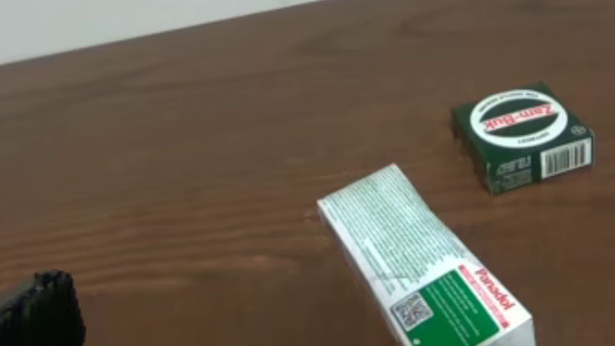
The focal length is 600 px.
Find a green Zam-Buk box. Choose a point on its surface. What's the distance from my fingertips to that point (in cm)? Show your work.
Where the fingertips would meet: pixel (340, 297), depth ≈ 9.5 cm
Green Zam-Buk box: pixel (528, 140), depth ≈ 33.5 cm
Ahead = object depth - fingertip depth = 33.5 - 9.5 = 24.0 cm
Right of the fingertips ≈ 10.3 cm
Down from the fingertips ≈ -0.4 cm
Total distance = sqrt(ahead^2 + right^2 + down^2) = sqrt(24.0^2 + 10.3^2 + (-0.4)^2) = 26.1 cm
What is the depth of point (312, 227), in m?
0.344
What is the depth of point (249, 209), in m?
0.368
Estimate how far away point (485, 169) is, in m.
0.334
